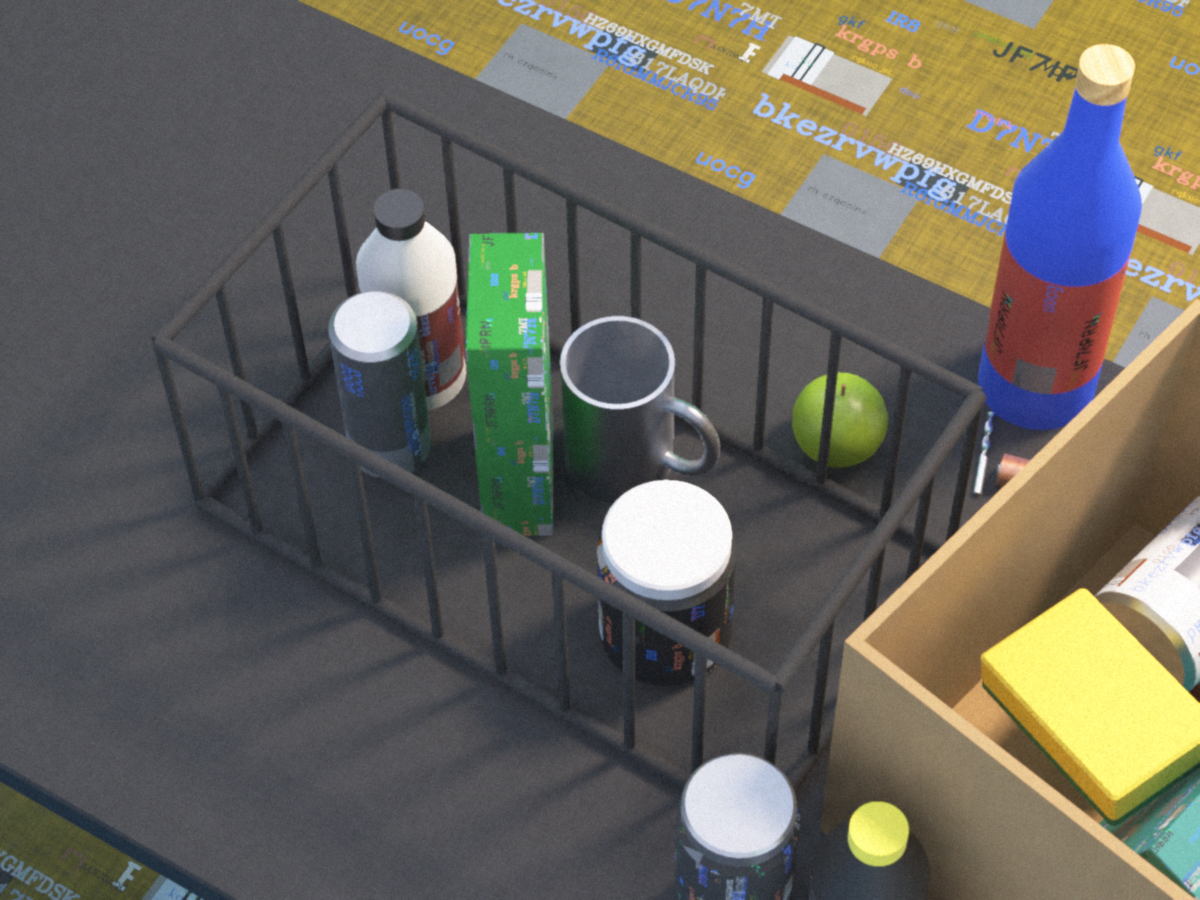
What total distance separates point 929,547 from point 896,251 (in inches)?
41.17

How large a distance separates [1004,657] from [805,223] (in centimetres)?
128.2

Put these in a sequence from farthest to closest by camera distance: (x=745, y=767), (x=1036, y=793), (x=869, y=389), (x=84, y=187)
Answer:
1. (x=84, y=187)
2. (x=869, y=389)
3. (x=745, y=767)
4. (x=1036, y=793)

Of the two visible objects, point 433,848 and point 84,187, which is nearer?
point 433,848

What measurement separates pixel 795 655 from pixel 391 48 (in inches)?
26.68

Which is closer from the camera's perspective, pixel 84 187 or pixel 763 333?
pixel 763 333

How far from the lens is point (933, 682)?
1.437 metres

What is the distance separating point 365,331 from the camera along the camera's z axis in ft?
4.940

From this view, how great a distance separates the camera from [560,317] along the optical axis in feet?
5.503

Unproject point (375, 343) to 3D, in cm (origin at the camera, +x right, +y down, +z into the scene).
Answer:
(-13.4, -6.3, 150.1)

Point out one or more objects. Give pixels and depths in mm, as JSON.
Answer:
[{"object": "box", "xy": [511, 379], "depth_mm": 1442}, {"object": "bottle", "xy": [1064, 257], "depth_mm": 1476}]

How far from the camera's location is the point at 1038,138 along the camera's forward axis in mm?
2654

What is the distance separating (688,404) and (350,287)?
0.828ft

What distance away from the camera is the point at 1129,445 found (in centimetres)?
145.3

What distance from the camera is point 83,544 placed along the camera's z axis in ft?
5.192

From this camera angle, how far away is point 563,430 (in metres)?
1.626

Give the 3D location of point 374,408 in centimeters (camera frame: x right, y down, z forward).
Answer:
(-13.7, -2.5, 153.8)

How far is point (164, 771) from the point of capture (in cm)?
149.3
